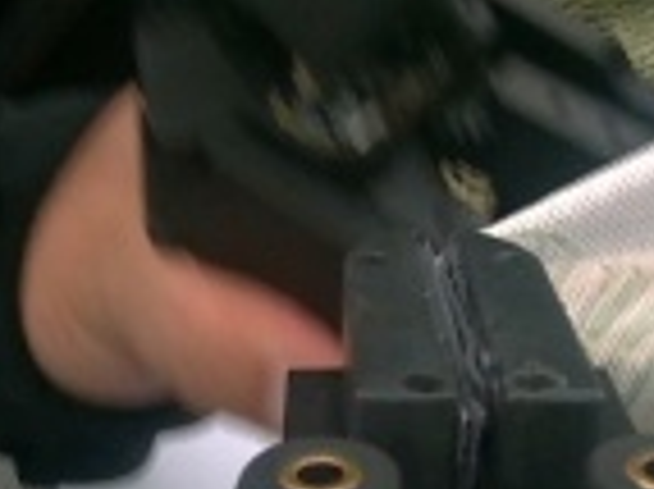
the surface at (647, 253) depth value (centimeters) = 13.8
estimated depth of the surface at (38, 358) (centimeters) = 21.0
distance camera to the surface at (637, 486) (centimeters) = 6.8
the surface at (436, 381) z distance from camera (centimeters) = 8.2
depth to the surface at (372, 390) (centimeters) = 8.1
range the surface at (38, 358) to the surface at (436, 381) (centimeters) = 14.7
